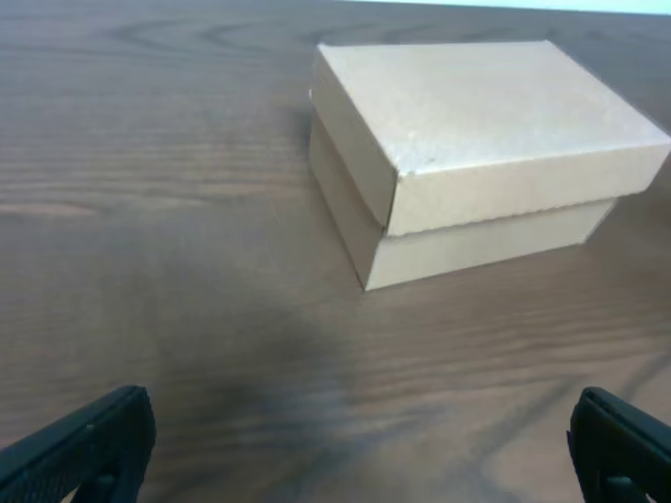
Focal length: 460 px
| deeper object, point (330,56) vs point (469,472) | Point (330,56). |
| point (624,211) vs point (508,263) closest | Point (508,263). |
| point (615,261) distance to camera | 0.345 m. |
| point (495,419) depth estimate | 0.254 m. |
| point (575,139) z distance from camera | 0.257 m. |
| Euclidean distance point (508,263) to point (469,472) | 0.156 m. |
